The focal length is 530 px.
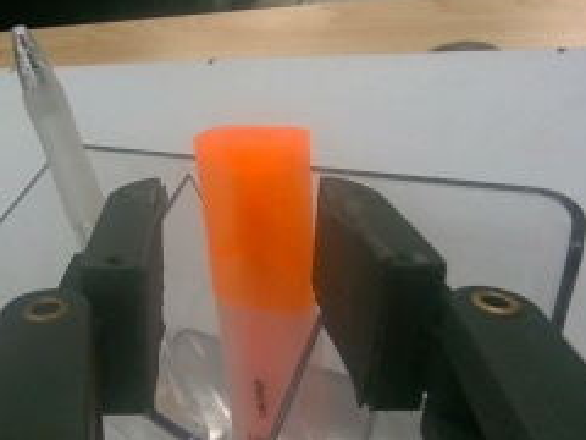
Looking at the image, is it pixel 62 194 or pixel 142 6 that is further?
pixel 142 6

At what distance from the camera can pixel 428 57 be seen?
314 millimetres

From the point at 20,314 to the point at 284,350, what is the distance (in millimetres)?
65

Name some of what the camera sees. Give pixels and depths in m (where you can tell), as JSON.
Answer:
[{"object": "clear plastic holder", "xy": [528, 211]}, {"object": "orange highlighter", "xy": [255, 216], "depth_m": 0.109}, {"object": "white pen", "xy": [52, 143], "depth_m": 0.133}]

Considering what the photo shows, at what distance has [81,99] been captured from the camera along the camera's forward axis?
0.370 metres

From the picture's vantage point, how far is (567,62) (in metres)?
0.287

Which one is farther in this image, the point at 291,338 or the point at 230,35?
the point at 230,35

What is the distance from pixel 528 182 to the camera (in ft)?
0.790

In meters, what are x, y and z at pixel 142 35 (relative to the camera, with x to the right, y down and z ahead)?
(-0.134, -0.165, 0.460)

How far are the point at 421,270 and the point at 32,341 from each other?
0.053m

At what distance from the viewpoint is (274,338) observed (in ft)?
0.387

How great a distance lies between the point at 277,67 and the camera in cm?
34.0

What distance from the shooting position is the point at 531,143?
25.5 cm

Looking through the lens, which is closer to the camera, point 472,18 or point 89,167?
point 89,167

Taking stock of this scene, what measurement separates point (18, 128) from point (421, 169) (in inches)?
11.14

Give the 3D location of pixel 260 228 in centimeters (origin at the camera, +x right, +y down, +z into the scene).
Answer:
(-0.7, 0.2, 10.7)

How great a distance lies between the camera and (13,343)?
0.200ft

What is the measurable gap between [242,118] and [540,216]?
22.9 cm
